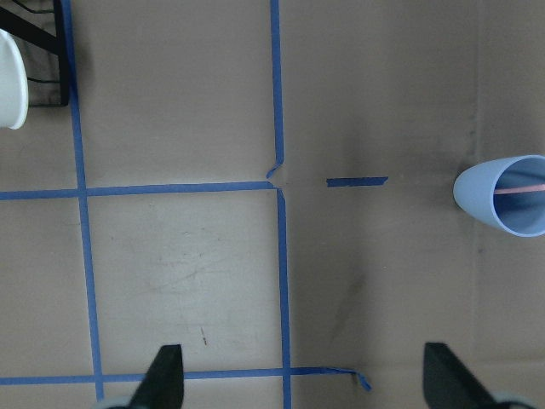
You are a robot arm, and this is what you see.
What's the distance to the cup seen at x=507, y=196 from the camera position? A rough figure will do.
46 centimeters
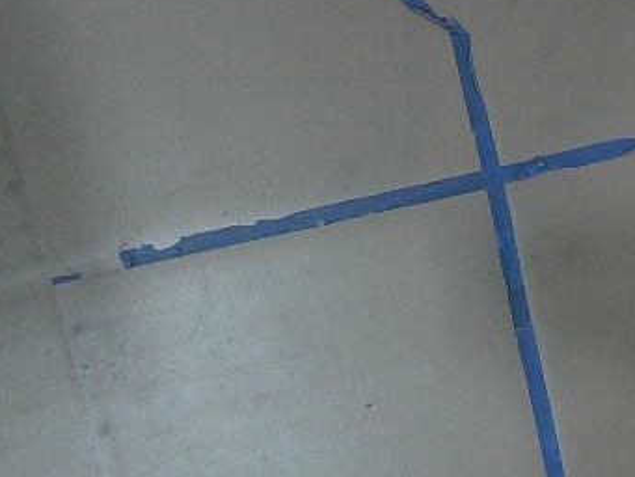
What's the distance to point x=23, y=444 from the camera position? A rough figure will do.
52 centimeters
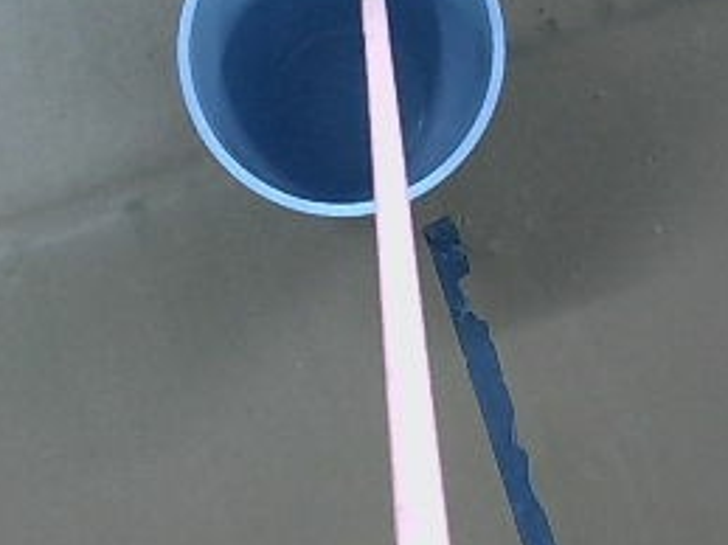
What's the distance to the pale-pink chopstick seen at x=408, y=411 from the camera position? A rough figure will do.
17 centimeters
